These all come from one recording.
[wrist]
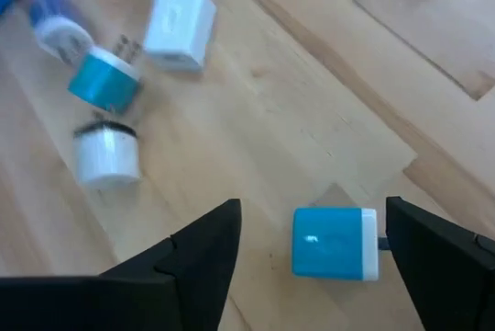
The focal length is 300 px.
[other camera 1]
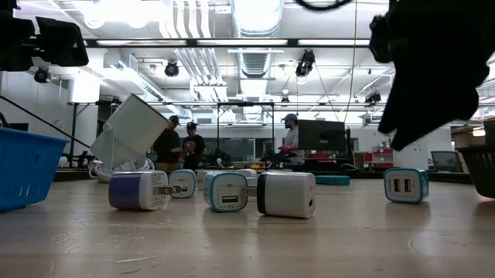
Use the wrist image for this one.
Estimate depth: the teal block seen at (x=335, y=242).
14.0 cm or so.
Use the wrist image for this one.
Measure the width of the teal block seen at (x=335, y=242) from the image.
Best guess: 4.0 cm.
